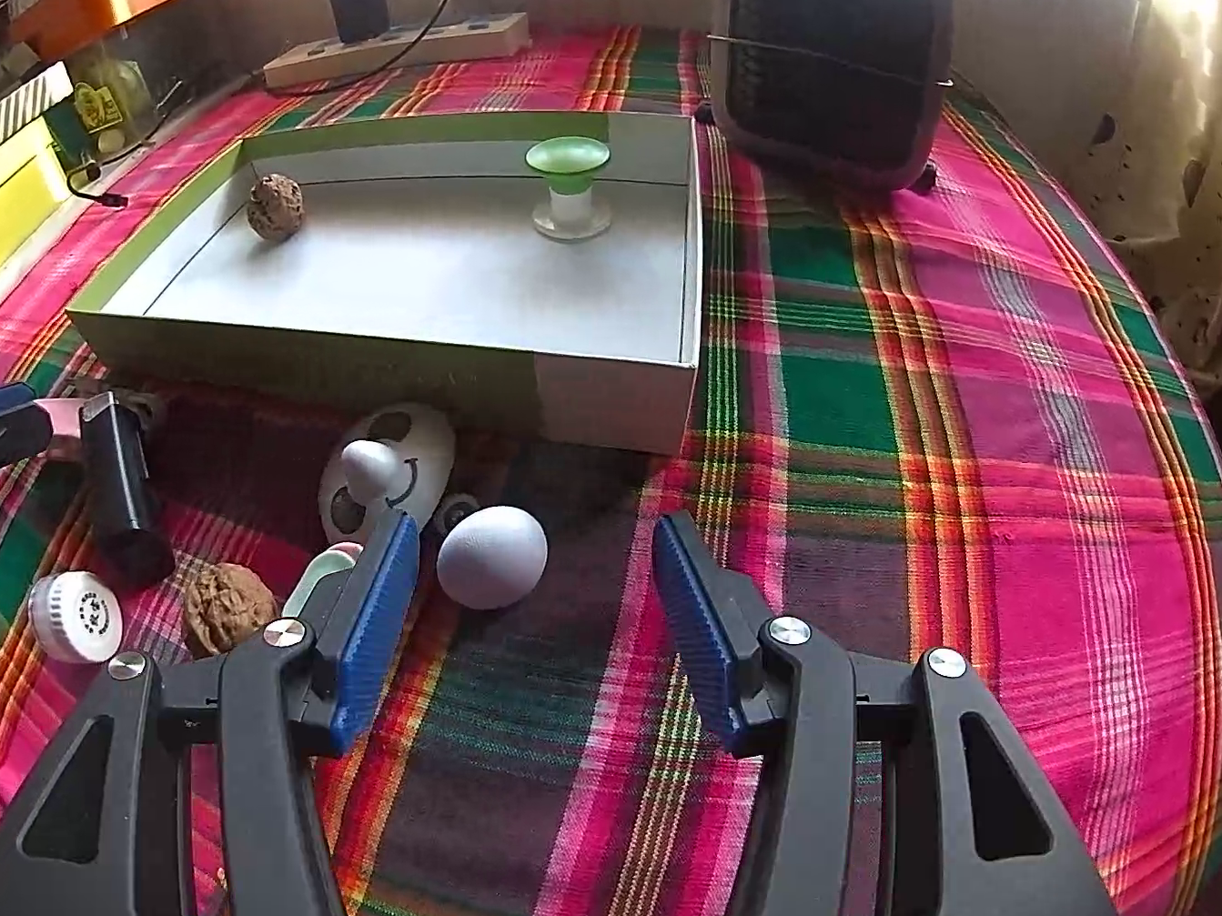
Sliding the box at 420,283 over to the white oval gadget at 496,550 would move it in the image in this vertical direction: down.
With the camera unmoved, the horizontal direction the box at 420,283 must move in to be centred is right.
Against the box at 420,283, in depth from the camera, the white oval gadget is closer.
